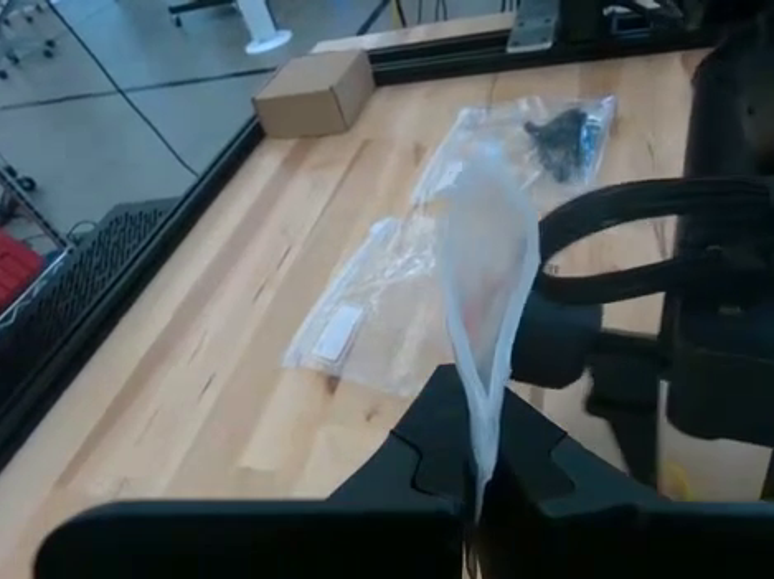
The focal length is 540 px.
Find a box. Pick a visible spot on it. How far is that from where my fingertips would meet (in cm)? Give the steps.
Where the fingertips would meet: at (463, 395), depth ≈ 11.0 cm
Box: at (312, 99), depth ≈ 57.6 cm
Ahead = object depth - fingertip depth = 57.6 - 11.0 = 46.6 cm
Right of the fingertips ≈ -11.9 cm
Down from the fingertips ≈ -23.7 cm
Distance = sqrt(ahead^2 + right^2 + down^2) = sqrt(46.6^2 + (-11.9)^2 + (-23.7)^2) = 53.6 cm
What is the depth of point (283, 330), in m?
0.40
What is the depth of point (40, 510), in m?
0.34
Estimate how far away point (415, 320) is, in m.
0.37
